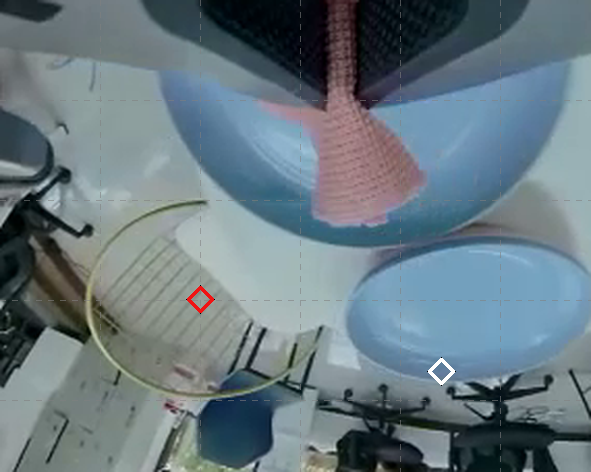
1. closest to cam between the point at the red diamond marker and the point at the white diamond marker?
The point at the white diamond marker
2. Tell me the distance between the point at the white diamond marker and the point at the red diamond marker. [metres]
1.81 m
